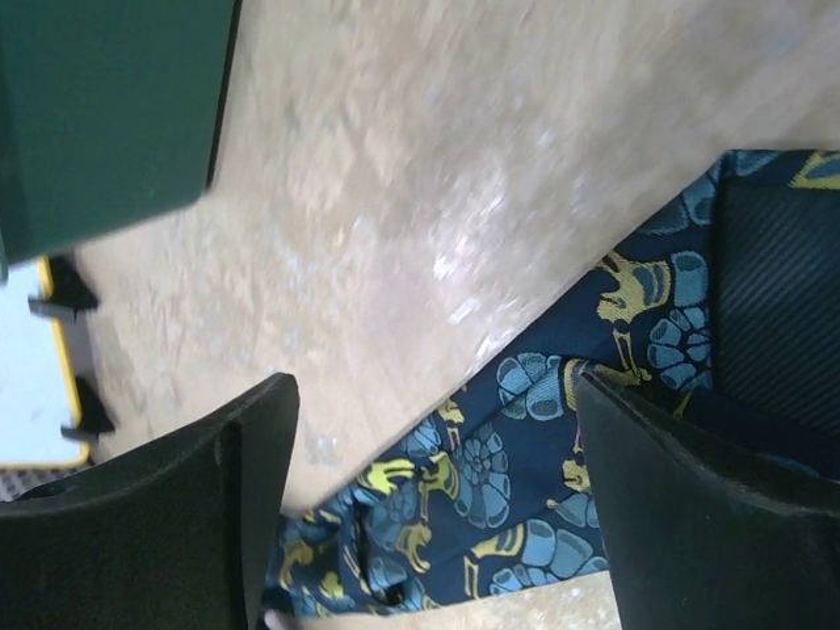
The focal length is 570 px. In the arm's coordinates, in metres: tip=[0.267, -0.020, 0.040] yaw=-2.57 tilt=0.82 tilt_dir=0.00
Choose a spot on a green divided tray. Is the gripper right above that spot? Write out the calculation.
Green divided tray: pixel (50, 97)
Where the gripper would land: (506, 339)
Error right in the picture ≈ -0.111 m
Error up in the picture ≈ 0.066 m
Picture right, in the arm's axes = (cos(yaw), sin(yaw)) = (cos(-2.57), sin(-2.57)) = (-0.841, -0.541)
Picture up, in the arm's axes = (-sin(yaw), cos(yaw)) = (0.541, -0.841)
Move = error right × picture right + error up × picture up = -0.111 × (-0.841, -0.541) + 0.066 × (0.541, -0.841) = (0.129, 0.005) m
New position = tip + move = (0.267, -0.020) + (0.129, 0.005) = (0.396, -0.015) m
Length of the move = √(0.129² + 0.005²) = 0.129 m
Lined up (within 0.02 m)? 0.129 ≥ 0.02, so no
